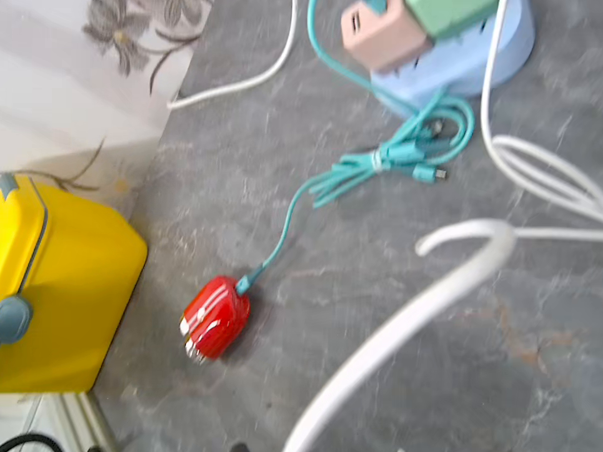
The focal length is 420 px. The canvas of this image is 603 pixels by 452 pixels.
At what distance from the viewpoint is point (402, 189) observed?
305 mm

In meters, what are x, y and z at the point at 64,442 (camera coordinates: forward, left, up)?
(0.526, 0.315, -0.268)

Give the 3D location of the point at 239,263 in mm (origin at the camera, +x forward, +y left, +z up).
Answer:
(397, 60, -34)

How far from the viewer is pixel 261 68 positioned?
1.492ft

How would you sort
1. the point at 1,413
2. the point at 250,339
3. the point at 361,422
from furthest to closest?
1. the point at 1,413
2. the point at 250,339
3. the point at 361,422

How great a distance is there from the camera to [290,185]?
0.378 metres

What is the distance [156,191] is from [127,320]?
0.522ft

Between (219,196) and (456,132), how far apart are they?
24.6 centimetres

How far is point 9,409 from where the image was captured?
604mm

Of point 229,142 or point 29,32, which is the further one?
point 29,32

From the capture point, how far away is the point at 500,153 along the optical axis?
0.874 ft

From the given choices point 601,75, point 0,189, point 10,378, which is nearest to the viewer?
point 601,75

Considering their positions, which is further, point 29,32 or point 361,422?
point 29,32

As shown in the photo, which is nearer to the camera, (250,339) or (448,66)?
(448,66)

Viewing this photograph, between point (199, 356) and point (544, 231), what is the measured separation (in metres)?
0.274

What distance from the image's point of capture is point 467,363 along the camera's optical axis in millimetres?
247

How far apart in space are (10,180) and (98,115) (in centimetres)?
15.3

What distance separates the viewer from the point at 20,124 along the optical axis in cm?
51.7

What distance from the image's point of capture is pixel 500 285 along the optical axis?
0.812ft

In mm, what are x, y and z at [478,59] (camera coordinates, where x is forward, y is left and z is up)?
(259, -102, 90)

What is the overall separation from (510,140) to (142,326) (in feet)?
1.345

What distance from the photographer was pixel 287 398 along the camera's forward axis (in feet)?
1.051

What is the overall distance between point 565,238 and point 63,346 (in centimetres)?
49.8
